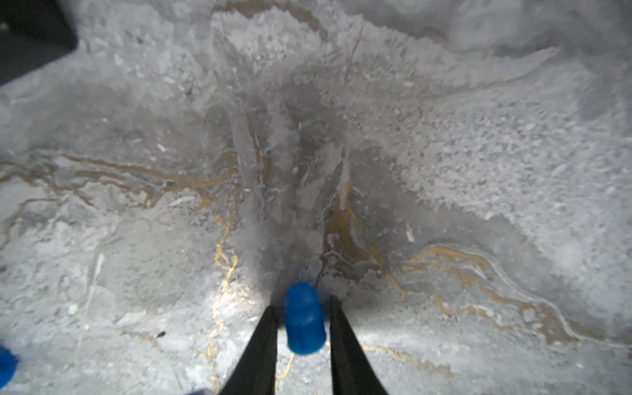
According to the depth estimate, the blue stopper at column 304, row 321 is 84 millimetres from the camera.
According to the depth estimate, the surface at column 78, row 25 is 77 millimetres from the camera.
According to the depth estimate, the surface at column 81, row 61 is 79 millimetres from the camera.
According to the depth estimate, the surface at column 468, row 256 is 91 millimetres from the camera.
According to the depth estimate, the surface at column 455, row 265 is 91 millimetres from the camera.
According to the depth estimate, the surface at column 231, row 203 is 88 millimetres from the camera.
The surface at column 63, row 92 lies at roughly 81 millimetres from the camera.
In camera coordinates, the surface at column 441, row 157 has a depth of 83 millimetres.
